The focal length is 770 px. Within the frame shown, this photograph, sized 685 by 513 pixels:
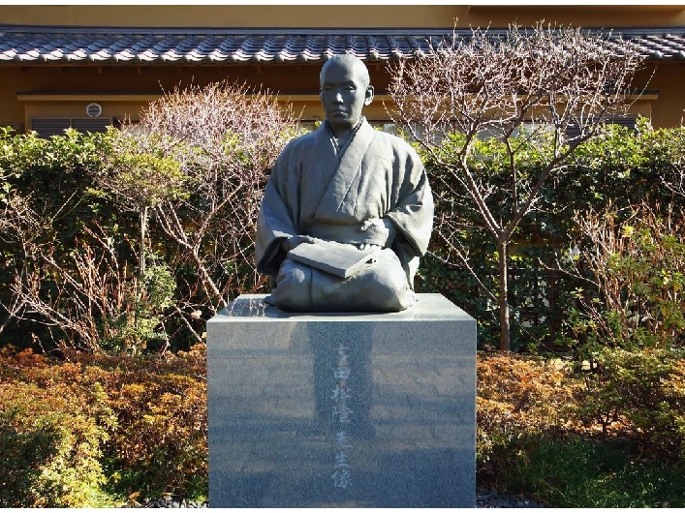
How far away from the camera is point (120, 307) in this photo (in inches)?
298

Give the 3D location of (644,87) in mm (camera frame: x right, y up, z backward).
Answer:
(3613, 2021, -9179)

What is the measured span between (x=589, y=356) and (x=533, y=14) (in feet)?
19.5

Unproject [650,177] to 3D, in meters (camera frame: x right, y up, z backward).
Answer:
(3.16, 0.81, -7.88)

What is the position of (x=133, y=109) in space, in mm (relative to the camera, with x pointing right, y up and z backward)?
(-2738, 1920, -10034)

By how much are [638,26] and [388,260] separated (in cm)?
882

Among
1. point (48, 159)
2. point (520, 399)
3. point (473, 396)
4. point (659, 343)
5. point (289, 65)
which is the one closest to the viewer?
point (473, 396)

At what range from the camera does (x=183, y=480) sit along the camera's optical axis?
16.6 ft

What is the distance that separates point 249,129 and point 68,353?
2.79m

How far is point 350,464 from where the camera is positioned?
378 centimetres

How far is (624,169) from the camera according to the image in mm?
7834

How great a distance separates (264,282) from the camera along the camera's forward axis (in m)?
7.73

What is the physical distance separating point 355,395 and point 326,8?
8.59 metres

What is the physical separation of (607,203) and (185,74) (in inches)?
216

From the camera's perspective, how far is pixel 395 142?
4422 mm

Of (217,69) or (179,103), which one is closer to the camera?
(179,103)

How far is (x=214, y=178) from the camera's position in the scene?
7744 mm

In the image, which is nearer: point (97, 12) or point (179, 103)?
point (179, 103)

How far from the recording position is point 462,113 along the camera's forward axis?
272 inches

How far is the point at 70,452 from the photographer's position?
15.8 feet

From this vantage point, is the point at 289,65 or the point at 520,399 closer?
the point at 520,399

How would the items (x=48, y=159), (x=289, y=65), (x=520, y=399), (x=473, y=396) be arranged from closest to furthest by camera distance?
(x=473, y=396)
(x=520, y=399)
(x=48, y=159)
(x=289, y=65)

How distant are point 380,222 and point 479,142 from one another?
389 cm
